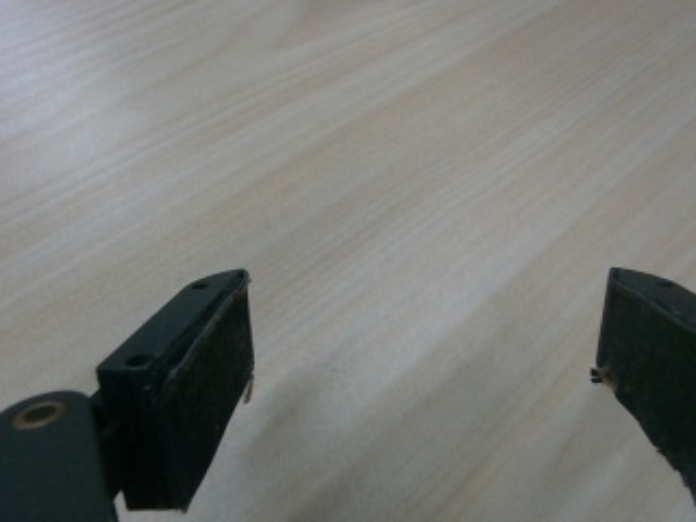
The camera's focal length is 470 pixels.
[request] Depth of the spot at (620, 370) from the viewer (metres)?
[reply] 0.086m
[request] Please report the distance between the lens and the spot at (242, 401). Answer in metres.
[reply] 0.123m
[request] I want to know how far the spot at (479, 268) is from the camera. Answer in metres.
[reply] 0.140m
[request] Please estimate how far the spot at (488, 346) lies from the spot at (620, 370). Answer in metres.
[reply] 0.044m
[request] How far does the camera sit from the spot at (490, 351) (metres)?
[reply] 0.127m
